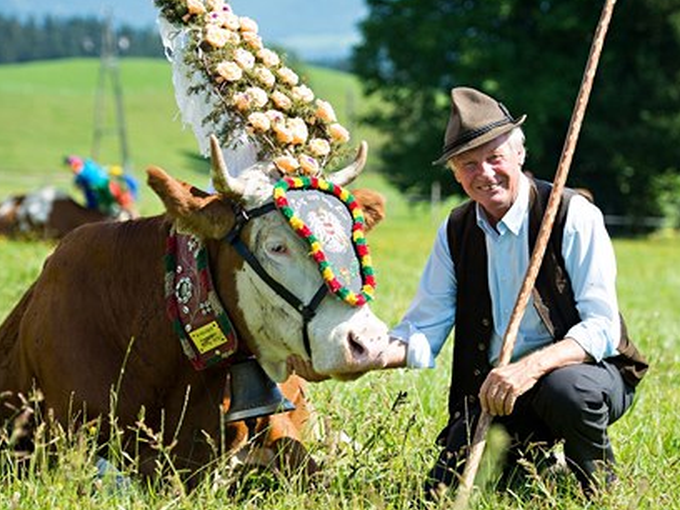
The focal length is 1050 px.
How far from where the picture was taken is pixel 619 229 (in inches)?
1393

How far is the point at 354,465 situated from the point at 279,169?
1257 mm

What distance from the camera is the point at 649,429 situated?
522 cm

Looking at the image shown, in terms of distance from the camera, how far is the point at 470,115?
14.0 ft

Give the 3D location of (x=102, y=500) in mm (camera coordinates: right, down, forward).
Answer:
(-817, 845, 3633)

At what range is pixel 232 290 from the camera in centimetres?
419

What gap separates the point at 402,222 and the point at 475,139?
1257 inches

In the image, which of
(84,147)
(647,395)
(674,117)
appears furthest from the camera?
(84,147)

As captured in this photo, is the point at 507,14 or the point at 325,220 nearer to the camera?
the point at 325,220

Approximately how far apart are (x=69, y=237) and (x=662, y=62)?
31.6 meters

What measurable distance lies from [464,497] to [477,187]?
4.31 feet

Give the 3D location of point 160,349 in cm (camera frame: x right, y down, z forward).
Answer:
(-75, 39, 441)

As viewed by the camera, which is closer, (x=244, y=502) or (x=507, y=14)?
(x=244, y=502)

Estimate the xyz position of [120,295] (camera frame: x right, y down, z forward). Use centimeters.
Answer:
(-94, 18, 453)

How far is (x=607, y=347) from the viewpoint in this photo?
4.20 m

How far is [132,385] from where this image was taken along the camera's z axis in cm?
438

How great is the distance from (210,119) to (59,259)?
3.10ft

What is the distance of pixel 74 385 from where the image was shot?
4347mm

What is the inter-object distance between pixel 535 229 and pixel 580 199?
0.23 m

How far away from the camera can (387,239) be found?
2528cm

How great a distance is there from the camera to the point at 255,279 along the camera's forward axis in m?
4.10

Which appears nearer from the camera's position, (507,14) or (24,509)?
(24,509)

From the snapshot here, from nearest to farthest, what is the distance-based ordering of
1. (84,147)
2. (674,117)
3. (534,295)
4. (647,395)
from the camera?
(534,295), (647,395), (674,117), (84,147)
